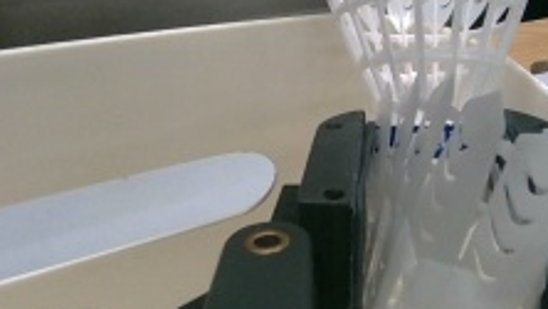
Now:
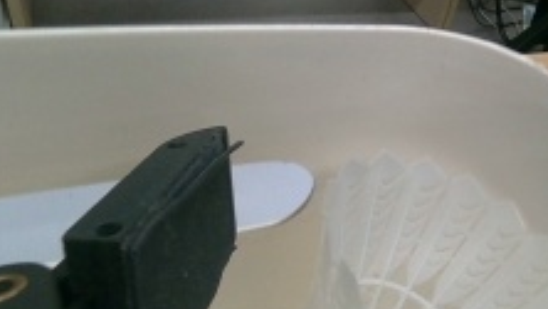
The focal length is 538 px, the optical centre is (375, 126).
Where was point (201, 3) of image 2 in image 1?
[165, 13]
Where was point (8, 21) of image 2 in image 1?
out of view
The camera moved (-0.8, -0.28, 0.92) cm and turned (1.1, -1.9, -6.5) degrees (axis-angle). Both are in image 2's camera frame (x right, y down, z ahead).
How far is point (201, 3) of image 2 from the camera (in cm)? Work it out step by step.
Match in image 1: (165, 13)
Lens distortion: small
Without the rotation = (165, 13) rotated by (-1.1, 1.9, 6.5) degrees = (199, 3)
Parallax in x = 199 − 201 = -2 px, too small to triangulate
Depth ≈ 155.9 cm
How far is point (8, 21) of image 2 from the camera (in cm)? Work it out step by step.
Match in image 1: out of view, so can't triangulate
Depth ≈ 115.7 cm
